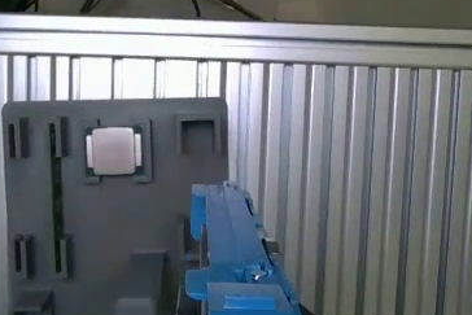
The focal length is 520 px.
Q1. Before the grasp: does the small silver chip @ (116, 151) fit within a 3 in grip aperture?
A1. yep

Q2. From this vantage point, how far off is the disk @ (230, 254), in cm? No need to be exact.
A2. about 16 cm

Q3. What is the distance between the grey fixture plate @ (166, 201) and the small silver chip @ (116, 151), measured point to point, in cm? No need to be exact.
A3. about 7 cm

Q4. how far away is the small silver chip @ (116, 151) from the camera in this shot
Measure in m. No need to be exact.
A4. about 0.46 m

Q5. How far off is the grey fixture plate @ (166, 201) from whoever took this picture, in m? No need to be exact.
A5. about 0.47 m

